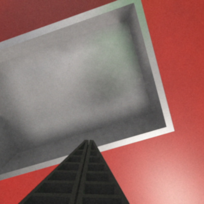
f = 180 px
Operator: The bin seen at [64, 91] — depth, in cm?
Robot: 28.5 cm
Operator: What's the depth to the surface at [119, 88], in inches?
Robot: 11.1 in
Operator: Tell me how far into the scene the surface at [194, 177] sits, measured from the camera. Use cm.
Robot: 31.3 cm
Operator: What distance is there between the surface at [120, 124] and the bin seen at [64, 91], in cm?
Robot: 10.4 cm
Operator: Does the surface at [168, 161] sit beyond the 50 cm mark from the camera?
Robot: no
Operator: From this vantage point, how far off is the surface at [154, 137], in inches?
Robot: 11.8 in
